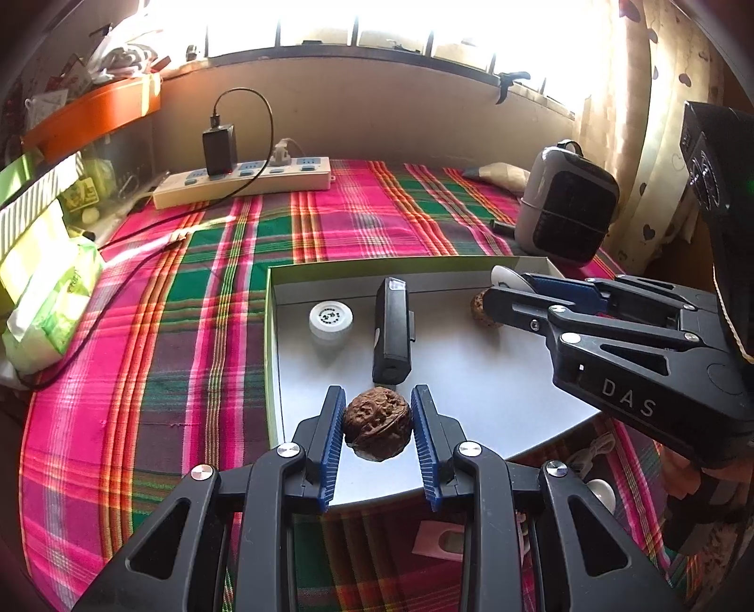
Question: Of the white bottle cap near [331, 319] and the walnut near [378, 426], is the walnut near [378, 426] the one that isn't nearer the camera?
Answer: no

Question: If a ripple spread out evenly in all directions from the camera, which object would it pass first, the white bottle cap near [331, 319] or the walnut near [378, 426]?
Answer: the walnut

